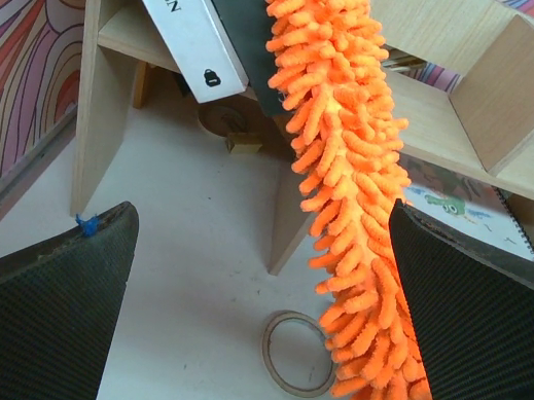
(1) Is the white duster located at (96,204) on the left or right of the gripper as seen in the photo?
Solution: Not in the image.
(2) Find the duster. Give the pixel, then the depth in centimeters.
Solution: (340,121), 23 centimetres
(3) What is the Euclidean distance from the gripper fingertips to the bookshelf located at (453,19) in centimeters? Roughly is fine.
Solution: 37 centimetres.
